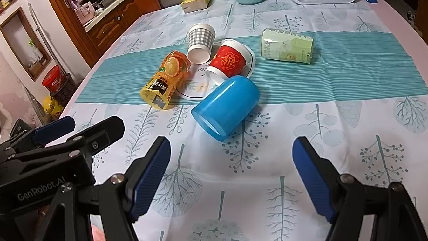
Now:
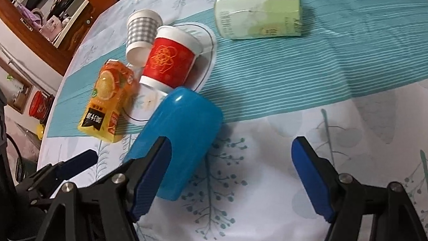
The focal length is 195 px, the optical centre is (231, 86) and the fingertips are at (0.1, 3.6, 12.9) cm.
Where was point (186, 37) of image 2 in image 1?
[244, 50]
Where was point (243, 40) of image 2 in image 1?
[273, 60]
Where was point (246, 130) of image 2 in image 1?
[270, 109]
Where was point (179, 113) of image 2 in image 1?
[235, 90]
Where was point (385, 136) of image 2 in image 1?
[352, 123]
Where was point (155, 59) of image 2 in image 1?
[225, 59]
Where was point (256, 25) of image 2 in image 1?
[285, 52]
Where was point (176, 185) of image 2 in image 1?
[228, 131]
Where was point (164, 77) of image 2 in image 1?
[228, 72]
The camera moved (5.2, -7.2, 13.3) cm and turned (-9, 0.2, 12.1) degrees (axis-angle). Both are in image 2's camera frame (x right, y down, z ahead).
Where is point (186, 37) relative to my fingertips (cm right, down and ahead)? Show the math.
In image 1: (244, 50)
Lens distortion: small
Without the rotation = (244, 50) rotated by (9, -0.2, -12.1) degrees = (232, 15)
Shift in x = 232 - 186 = 46 px
Pixels from centre = 232 - 231 = 1 px
Depth = (focal length * move right - pixels from centre * move ahead) / shift = (195 * 5.2 - 1 * 13.3) / 46 = (1014 - 13.3) / 46 = 1000.7 / 46 = 21.8 cm
Right of the camera ≈ -5.2 cm
Down from the camera ≈ -5.6 cm
From the fingertips = (right, down, depth) - fingertips = (-5.2, -5.6, 21.8) - (0.1, 3.6, 12.9) = (-5.3, -9.2, 8.9) cm
Would the fingertips close on that exact spot? no
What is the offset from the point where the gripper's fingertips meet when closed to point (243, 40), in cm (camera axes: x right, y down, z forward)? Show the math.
In image 1: (273, 60)
Lens distortion: small
Without the rotation = (273, 60) rotated by (9, -0.2, -12.1) degrees = (264, 20)
Shift in x = 264 - 243 = 21 px
Pixels from centre = 264 - 231 = 33 px
Depth = (focal length * move right - pixels from centre * move ahead) / shift = (195 * 5.2 - 33 * 13.3) / 21 = (1014 - 438.9) / 21 = 575.1 / 21 = 27.4 cm
Right of the camera ≈ 1.7 cm
Down from the camera ≈ -6.6 cm
From the fingertips = (right, down, depth) - fingertips = (1.7, -6.6, 27.4) - (0.1, 3.6, 12.9) = (1.6, -10.2, 14.5) cm
Would the fingertips close on that exact spot? no
